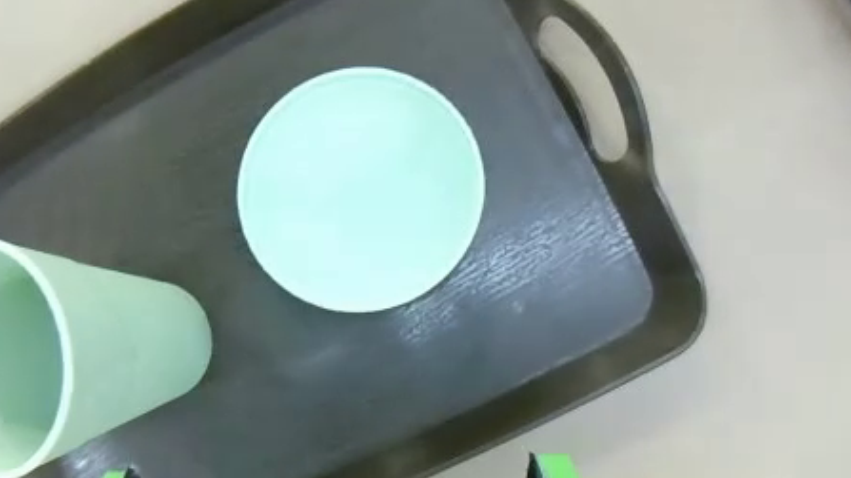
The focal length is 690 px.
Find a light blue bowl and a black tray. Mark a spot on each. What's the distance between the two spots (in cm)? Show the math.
Light blue bowl: at (364, 170), depth ≈ 35.6 cm
Black tray: at (320, 412), depth ≈ 36.9 cm
Offset in the image plane ≈ 13.1 cm
Depth offset = 36.9 - 35.6 = 1.3 cm
Distance = sqrt(offset in the image plane^2 + depth offset^2) = sqrt(13.1^2 + 1.3^2) = 13.2 cm
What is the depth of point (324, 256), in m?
0.353
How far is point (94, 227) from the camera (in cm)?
39.9
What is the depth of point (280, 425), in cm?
37.1
